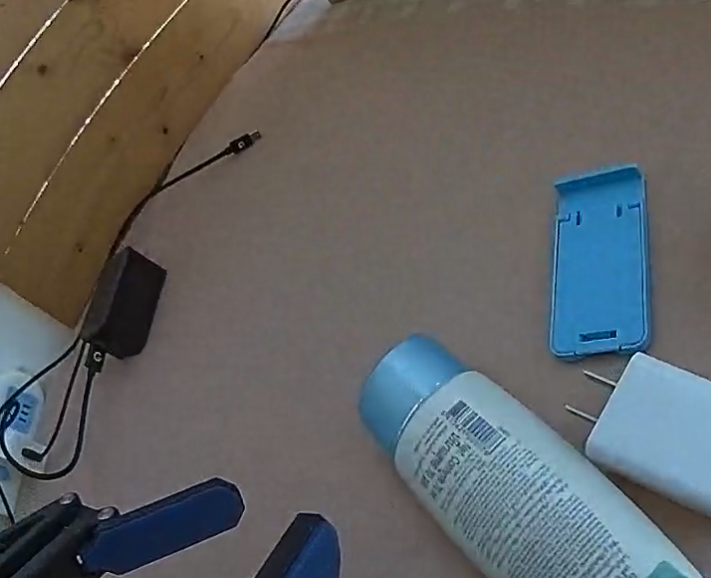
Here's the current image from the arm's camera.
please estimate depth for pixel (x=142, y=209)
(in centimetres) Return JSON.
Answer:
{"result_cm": 54.3}
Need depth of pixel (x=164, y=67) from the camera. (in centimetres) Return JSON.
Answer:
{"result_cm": 53.3}
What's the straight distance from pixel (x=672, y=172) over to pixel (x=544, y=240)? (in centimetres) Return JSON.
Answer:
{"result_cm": 5.9}
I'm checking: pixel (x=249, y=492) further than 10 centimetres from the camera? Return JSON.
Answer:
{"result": true}
